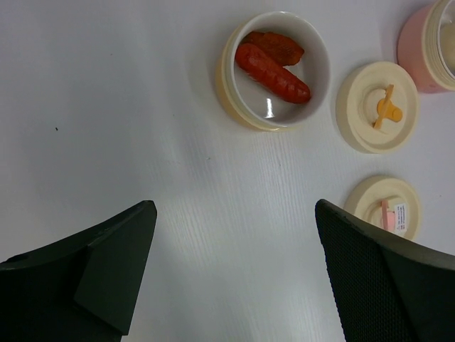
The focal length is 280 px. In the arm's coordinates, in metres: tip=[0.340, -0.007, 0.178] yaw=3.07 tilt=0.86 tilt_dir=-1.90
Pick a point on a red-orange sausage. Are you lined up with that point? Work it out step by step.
Red-orange sausage: pixel (274, 68)
Spot straight below the gripper: (193, 182)
Error right in the picture ≈ 0.074 m
Error up in the picture ≈ 0.115 m
Picture right, in the arm's axes = (cos(yaw), sin(yaw)) = (cos(3.07), sin(3.07)) = (-0.997, 0.072)
Picture up, in the arm's axes = (-sin(yaw), cos(yaw)) = (-0.072, -0.997)
Move = error right × picture right + error up × picture up = 0.074 × (-0.997, 0.072) + 0.115 × (-0.072, -0.997) = (-0.082, -0.109) m
New position = tip + move = (0.340, -0.007) + (-0.082, -0.109) = (0.258, -0.116) m
Distance to move = √((-0.082)² + (-0.109)²) = 0.136 m
Lined up (within 0.02 m)? 0.136 ≥ 0.02, so no
